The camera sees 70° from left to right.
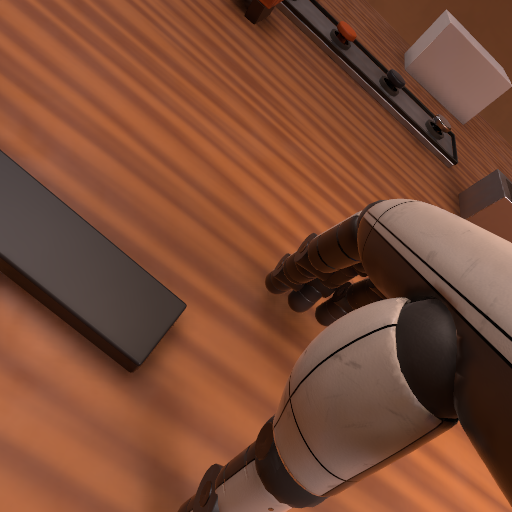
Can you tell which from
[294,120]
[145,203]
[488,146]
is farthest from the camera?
[488,146]

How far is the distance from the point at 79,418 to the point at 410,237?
0.181 m

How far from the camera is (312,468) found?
112 millimetres

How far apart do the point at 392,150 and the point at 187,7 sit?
1.223 ft

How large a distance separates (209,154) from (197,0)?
0.286 m

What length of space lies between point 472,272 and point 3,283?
0.221 m

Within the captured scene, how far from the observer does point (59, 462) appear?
6.91 inches

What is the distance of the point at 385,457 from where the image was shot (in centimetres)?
10.3

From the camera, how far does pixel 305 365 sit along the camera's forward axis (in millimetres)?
114

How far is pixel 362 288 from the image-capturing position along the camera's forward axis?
252 millimetres

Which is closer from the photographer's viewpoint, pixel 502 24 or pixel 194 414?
pixel 194 414

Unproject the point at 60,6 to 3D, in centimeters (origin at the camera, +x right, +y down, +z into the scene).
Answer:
(-17.9, -22.9, 33.5)

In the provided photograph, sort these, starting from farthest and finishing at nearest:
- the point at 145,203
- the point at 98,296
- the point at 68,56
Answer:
the point at 68,56 → the point at 145,203 → the point at 98,296

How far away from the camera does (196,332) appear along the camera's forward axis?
0.249 m

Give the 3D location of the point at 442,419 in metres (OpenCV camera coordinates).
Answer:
(0.051, 0.044, 0.099)

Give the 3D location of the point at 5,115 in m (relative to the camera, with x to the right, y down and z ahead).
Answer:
(-0.172, -0.096, 0.250)

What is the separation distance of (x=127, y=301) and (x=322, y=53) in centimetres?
61.8

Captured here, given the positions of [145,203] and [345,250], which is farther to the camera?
[145,203]

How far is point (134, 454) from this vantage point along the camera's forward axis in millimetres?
194

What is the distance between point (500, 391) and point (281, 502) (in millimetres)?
87

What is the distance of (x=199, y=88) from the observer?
1.285 feet

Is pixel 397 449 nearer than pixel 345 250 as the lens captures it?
Yes

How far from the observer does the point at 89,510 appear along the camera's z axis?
0.567 ft
